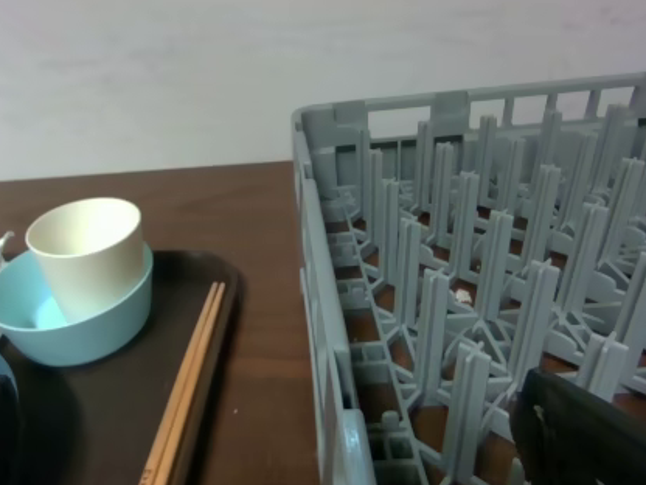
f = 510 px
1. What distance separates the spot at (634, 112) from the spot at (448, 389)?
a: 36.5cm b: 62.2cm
a
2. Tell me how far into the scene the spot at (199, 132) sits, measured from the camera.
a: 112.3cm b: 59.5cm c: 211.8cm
b
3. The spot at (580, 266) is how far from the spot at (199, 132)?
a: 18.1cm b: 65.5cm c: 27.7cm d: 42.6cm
d
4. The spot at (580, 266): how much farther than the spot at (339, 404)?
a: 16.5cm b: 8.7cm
a
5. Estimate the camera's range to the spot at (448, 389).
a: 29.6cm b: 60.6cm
a
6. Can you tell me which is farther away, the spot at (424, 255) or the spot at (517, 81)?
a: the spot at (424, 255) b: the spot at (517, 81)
b
